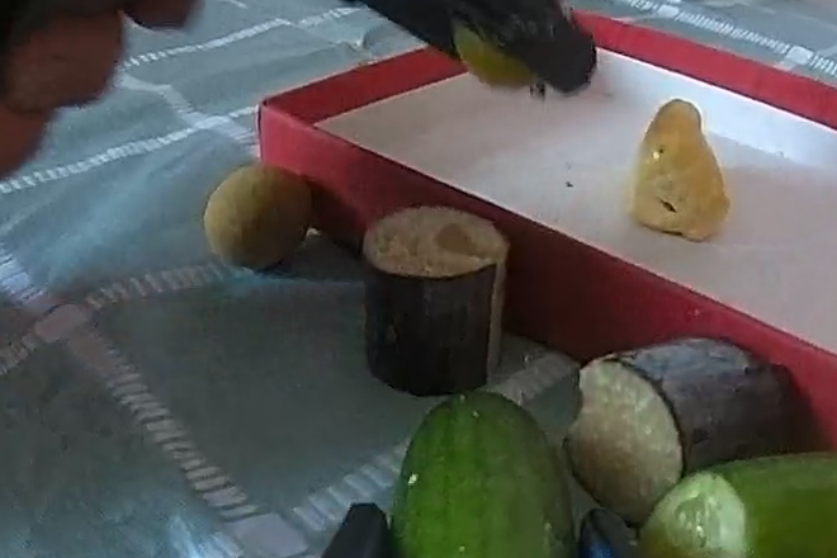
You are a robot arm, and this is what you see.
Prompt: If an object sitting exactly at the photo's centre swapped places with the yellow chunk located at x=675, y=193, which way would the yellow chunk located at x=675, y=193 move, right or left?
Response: left

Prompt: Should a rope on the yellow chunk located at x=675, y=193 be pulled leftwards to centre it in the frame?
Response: yes

